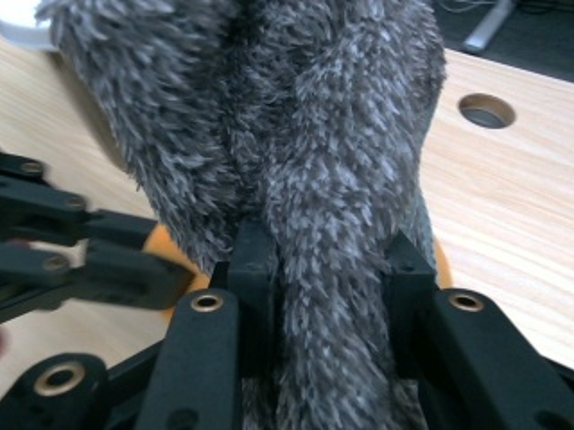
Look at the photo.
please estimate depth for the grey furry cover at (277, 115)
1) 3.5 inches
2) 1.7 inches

1) 3.5 inches

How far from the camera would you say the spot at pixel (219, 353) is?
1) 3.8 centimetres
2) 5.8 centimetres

2) 5.8 centimetres

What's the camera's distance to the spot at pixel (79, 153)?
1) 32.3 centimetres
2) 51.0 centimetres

1) 32.3 centimetres

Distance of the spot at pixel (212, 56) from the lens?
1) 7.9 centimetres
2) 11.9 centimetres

1) 7.9 centimetres

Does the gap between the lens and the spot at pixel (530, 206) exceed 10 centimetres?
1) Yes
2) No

1) Yes

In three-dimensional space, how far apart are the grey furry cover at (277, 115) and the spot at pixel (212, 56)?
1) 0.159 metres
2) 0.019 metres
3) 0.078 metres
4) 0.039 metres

2) 0.019 metres

